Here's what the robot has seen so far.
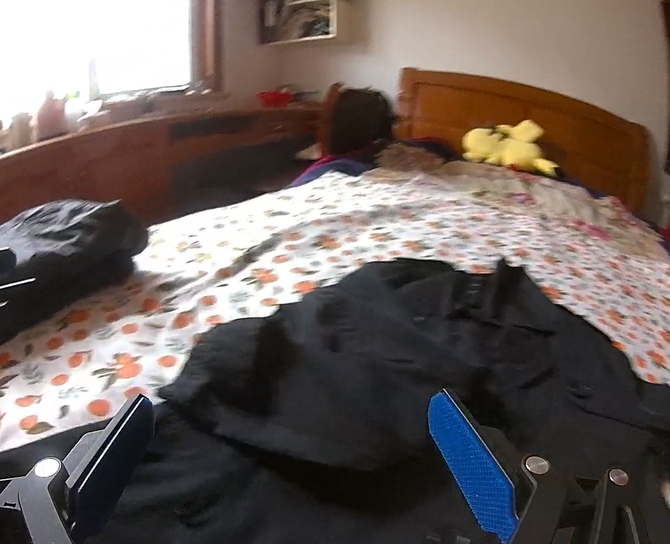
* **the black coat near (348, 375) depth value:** 0.290 m.
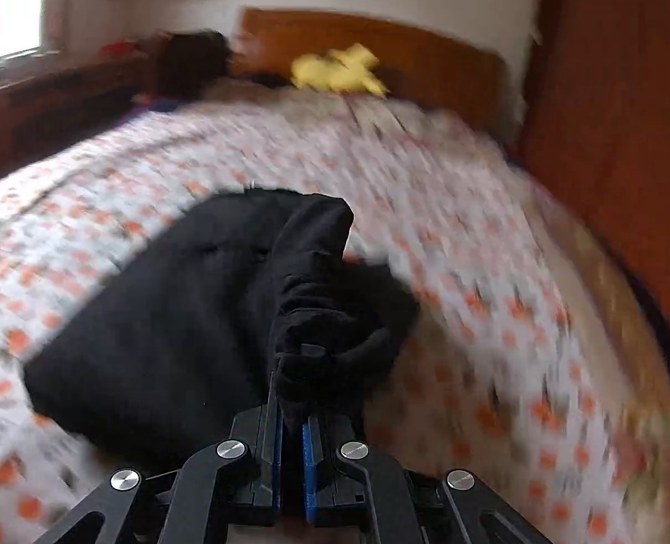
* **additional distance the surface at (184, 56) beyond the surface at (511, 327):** 0.827 m.
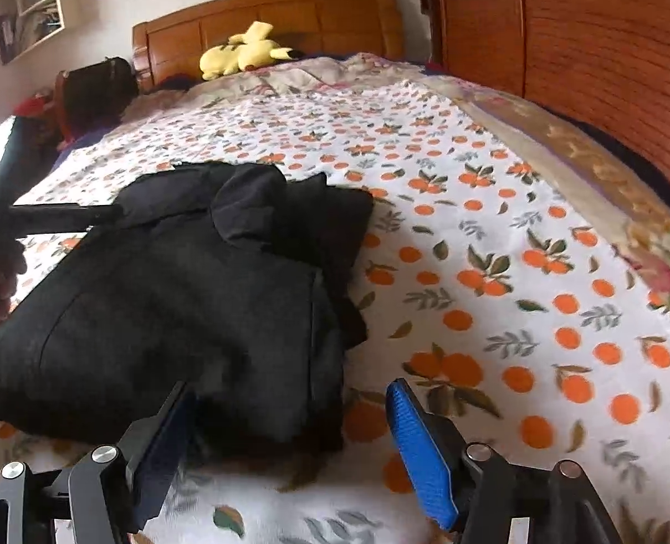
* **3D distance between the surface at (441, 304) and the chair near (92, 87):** 1.663 m.
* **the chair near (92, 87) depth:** 1.076 m.
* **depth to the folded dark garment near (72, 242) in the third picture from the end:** 0.368 m.
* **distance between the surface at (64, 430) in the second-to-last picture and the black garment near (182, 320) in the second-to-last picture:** 0.121 m.
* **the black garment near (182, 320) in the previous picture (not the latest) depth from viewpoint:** 0.209 m.
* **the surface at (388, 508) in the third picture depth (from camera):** 0.106 m.
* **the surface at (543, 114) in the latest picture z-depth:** 0.521 m.
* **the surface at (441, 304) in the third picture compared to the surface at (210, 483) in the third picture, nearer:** The surface at (210, 483) in the third picture.
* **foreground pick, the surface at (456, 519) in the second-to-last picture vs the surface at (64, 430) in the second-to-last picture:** The surface at (456, 519) in the second-to-last picture.
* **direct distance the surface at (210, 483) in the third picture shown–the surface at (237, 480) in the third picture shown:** 0.014 m.
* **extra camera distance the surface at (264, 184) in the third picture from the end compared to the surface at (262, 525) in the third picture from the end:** 1.223 m.
